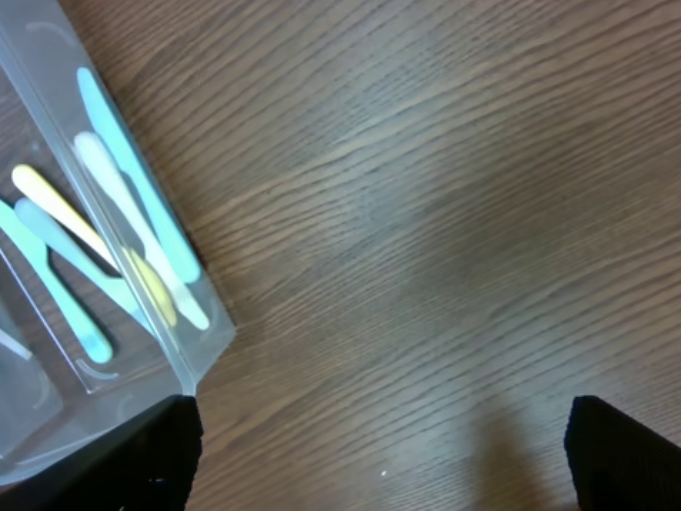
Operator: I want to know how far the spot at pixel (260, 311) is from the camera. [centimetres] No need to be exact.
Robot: Somewhere near 38 cm.
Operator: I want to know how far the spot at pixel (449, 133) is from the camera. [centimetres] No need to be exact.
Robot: Somewhere near 32 cm.
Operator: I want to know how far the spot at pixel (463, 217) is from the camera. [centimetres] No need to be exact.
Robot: Somewhere near 33 cm.
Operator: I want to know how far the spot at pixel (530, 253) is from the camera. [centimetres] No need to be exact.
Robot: Somewhere near 33 cm.
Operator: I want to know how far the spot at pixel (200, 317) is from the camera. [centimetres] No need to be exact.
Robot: Somewhere near 38 cm.
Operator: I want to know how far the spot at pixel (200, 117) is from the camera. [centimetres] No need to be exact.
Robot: Somewhere near 36 cm.
